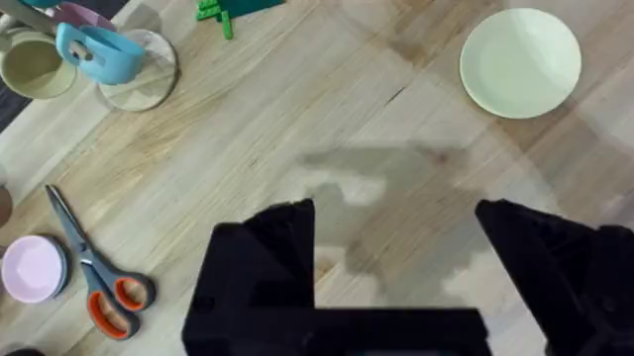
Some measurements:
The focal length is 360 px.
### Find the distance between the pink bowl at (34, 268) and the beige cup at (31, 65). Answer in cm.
25.1 cm

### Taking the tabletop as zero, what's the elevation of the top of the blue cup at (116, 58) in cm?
13.7 cm

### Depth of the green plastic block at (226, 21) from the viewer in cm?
41.9 cm

